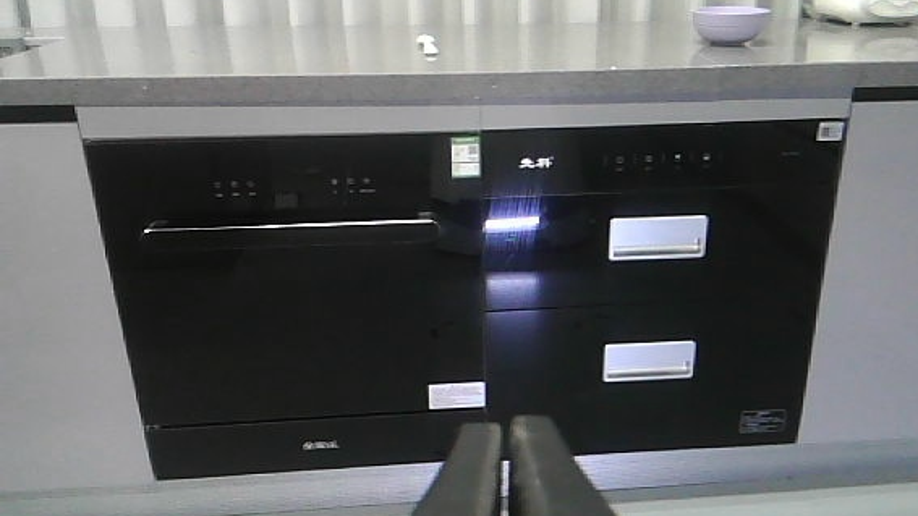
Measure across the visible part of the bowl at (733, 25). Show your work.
Actual span ≈ 11.6 cm
Edges: (695, 25), (765, 25)
Span in pixels = 765 − 695 = 70 px
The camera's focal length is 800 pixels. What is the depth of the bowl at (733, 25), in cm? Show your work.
Distance from the camera = focal length × actual span / span in pixels = 800 × 11.6 / 70 = 132.6 cm
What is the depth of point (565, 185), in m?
1.28
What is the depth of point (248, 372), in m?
1.35
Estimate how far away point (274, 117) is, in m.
1.20
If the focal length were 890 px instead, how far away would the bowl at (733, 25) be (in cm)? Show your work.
Distance from the camera = focal length × actual span / span in pixels = 890 × 11.6 / 70 = 147.5 cm
